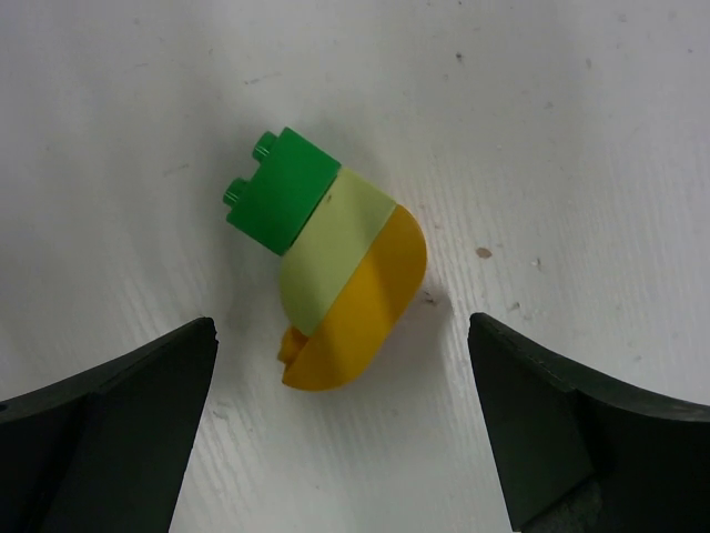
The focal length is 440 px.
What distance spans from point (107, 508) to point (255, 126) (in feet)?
0.38

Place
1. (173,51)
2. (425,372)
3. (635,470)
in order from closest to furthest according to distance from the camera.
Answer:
1. (635,470)
2. (173,51)
3. (425,372)

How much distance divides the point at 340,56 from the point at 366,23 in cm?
1.4

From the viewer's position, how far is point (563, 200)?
16.3 centimetres

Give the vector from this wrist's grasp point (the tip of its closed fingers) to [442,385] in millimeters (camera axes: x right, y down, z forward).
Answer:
(38, 25, 19)

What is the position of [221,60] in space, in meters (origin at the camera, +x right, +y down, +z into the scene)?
(-0.046, -0.070, 0.146)

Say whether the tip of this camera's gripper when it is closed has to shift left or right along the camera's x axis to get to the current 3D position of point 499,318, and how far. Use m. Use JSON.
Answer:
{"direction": "right", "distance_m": 0.060}

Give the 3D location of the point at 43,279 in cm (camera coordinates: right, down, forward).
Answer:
(-10.8, 0.3, 15.0)

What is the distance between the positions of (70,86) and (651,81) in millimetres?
205

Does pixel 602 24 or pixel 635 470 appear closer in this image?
pixel 635 470

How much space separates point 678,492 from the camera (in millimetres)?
56

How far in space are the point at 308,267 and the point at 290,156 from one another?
3.1 cm

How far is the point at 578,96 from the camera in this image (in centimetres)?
15.9

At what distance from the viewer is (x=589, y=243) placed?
167 millimetres

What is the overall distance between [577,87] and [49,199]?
190 mm

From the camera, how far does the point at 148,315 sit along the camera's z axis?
0.15m

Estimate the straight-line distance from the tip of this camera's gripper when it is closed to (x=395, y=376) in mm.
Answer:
34

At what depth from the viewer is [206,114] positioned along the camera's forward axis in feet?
0.49

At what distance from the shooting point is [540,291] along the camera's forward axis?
0.549 feet

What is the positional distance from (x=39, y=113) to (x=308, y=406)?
13.6 centimetres

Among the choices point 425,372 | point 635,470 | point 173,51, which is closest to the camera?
point 635,470

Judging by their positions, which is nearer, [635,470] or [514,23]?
[635,470]

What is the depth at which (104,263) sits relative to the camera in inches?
5.95

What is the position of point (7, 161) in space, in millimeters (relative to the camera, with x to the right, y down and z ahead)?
(-116, -36, 144)

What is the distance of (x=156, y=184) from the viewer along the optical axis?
5.88 inches

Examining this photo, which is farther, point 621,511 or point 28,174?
point 28,174

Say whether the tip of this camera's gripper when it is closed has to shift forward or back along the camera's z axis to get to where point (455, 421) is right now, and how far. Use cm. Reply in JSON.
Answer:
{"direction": "forward", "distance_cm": 2.2}
